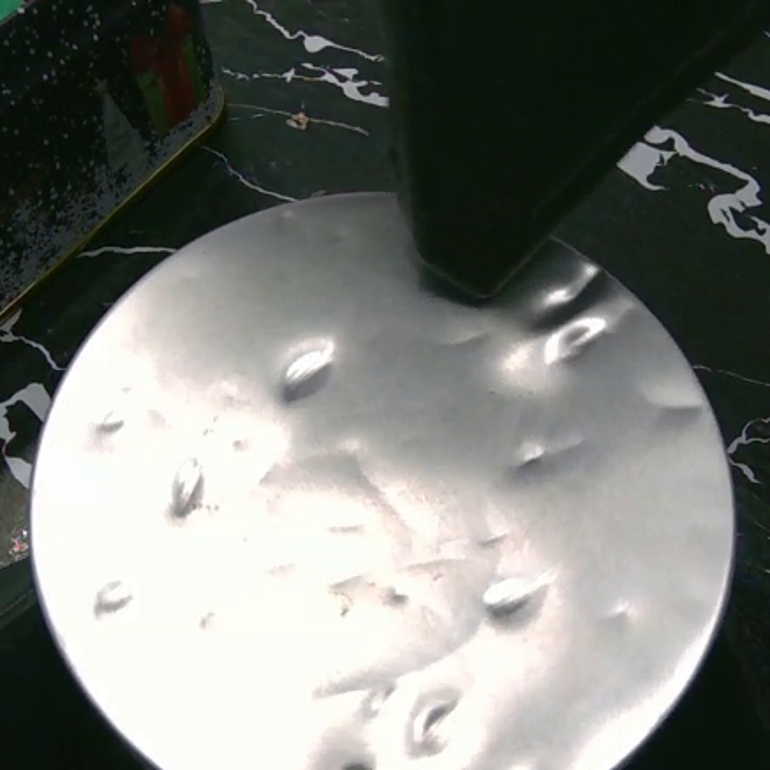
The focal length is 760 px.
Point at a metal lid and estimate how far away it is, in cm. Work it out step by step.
Position in the image: (383, 497)
Endpoints: (32, 518), (732, 518)
Size in pixels = 732 − 32 = 700 px
Actual size ≈ 7.8 cm
Depth = focal length × actual size / size in pixels = 760 × 7.8 / 700 = 8.5 cm
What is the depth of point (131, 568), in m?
0.082
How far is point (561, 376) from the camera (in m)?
0.093
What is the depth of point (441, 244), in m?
0.089
